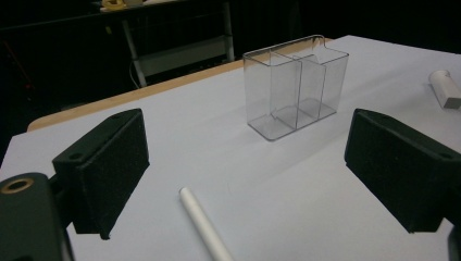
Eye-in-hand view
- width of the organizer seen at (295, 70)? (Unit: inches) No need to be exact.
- 5 in
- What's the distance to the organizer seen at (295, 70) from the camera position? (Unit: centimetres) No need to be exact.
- 27 cm
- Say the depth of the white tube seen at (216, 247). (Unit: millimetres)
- 190 mm
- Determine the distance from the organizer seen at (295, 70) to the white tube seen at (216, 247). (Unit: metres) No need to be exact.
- 0.20 m
